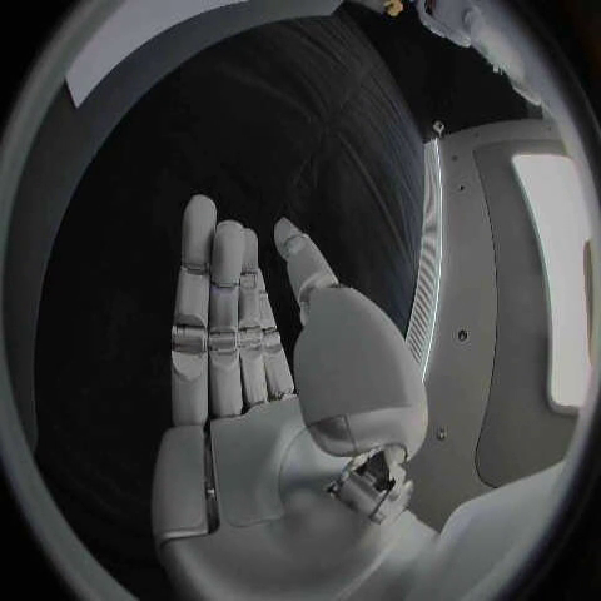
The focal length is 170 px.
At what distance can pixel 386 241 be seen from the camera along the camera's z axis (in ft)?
3.516

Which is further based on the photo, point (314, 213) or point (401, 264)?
point (401, 264)

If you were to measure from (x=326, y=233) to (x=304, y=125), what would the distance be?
43.5 cm

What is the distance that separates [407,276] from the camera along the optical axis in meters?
1.317

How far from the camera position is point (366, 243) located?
0.934 m

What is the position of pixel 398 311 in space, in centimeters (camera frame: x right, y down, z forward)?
(84.9, 7.4, 123.3)

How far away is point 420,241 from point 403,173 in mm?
623

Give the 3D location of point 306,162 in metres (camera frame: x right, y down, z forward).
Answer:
(0.047, -0.488, 0.650)

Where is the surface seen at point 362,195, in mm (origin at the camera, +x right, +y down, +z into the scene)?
(403, -503, 897)

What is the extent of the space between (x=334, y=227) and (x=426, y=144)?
291.1cm

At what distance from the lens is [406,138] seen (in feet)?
4.533

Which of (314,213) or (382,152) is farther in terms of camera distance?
(382,152)

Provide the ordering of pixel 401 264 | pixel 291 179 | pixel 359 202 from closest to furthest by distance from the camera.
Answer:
pixel 291 179
pixel 359 202
pixel 401 264

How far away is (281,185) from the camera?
0.591 metres

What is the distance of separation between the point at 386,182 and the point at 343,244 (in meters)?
0.715

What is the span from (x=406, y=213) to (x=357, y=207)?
2.701 ft

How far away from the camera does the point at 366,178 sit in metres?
0.913

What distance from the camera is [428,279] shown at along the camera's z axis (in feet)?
4.429

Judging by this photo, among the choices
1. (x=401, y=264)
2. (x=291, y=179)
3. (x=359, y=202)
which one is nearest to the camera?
(x=291, y=179)

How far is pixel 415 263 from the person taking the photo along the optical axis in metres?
1.436

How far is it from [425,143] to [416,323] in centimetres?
263.1

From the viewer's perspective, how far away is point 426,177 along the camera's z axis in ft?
5.588

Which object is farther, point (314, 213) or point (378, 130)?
point (378, 130)
